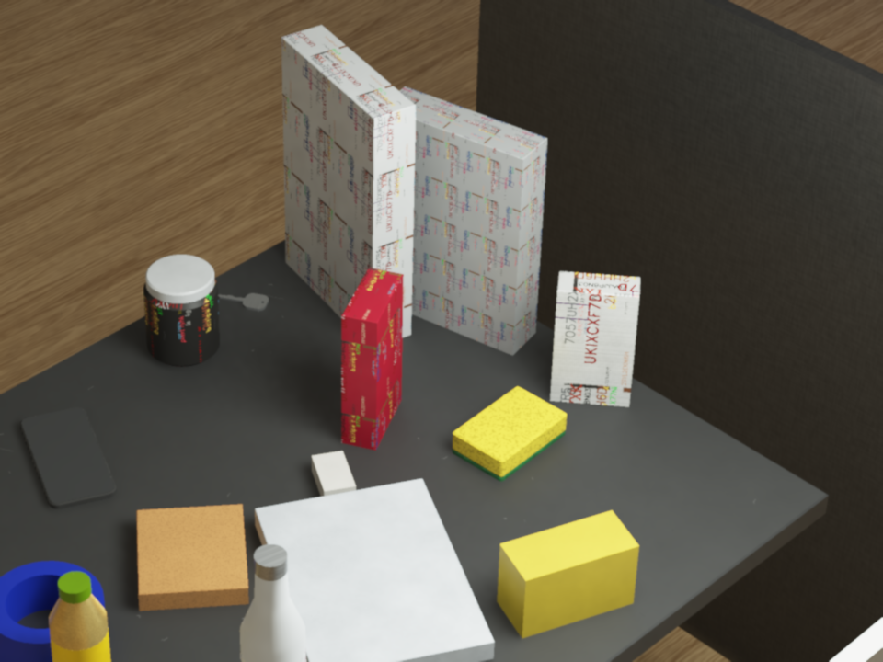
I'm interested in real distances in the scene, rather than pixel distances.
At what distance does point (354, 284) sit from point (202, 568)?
1.479 ft

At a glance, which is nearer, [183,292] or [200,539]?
[200,539]

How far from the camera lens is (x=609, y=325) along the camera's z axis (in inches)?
102.96

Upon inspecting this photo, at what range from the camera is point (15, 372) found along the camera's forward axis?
3677 mm

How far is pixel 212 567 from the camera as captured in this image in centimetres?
242.7

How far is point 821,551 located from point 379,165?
2.657ft

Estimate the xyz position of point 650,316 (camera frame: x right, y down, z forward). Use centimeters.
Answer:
(26.5, -1.8, 303.8)

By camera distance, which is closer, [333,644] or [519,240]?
[333,644]

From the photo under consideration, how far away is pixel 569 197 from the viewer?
305.0cm

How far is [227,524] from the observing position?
8.132ft

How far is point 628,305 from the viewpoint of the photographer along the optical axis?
2597 mm

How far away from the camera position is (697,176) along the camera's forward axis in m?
2.866

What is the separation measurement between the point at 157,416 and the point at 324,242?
0.953 ft

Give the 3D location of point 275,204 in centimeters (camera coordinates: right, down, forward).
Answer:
(-28.0, -21.3, 405.0)

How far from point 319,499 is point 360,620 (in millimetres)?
183

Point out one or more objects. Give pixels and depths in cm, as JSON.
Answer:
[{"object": "jar", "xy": [181, 311], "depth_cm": 266.6}]

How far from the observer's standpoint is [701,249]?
2917mm
